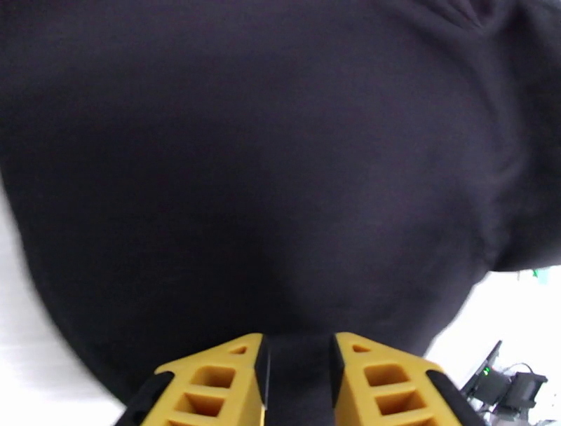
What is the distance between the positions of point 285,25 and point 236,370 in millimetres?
102

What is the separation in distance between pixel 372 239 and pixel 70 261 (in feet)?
0.356

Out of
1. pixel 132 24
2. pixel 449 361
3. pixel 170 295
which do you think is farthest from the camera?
pixel 449 361

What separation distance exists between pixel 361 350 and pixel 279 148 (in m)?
0.066

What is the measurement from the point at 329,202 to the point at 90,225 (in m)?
0.078

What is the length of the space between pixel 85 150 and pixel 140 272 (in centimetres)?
3.8

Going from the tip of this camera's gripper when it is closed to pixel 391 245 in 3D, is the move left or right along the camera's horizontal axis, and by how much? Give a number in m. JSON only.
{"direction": "right", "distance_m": 0.041}

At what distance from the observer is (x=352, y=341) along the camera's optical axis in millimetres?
80

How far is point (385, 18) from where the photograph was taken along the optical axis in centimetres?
9.9

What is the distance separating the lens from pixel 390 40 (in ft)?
0.335

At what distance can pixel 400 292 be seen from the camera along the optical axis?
134mm

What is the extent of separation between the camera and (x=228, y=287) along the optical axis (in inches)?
3.57

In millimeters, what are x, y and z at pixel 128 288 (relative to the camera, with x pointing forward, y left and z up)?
(74, 48, -24)

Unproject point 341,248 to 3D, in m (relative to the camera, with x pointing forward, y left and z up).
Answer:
(0.108, -0.019, -0.016)

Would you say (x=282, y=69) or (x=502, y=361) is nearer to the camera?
(x=282, y=69)

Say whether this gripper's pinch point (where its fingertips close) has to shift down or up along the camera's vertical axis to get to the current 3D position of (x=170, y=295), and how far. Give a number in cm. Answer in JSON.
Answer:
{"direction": "up", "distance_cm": 2.1}

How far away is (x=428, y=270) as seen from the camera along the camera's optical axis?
0.143m

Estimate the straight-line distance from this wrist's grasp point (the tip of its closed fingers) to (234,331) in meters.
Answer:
0.023

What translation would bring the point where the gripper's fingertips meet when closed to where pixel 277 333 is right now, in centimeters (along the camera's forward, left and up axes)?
(1.1, 0.8, 0.1)

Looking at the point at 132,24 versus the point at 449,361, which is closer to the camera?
the point at 132,24

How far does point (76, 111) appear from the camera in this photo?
0.059 meters

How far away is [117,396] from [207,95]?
0.106 metres

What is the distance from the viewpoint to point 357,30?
3.71 inches

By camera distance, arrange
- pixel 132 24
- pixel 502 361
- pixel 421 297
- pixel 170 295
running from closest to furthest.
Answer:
pixel 132 24
pixel 170 295
pixel 421 297
pixel 502 361

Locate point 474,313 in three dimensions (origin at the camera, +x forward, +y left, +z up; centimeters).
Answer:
(24.4, -18.9, -11.1)

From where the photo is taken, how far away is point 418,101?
11.4cm

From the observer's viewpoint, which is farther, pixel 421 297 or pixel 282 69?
pixel 421 297
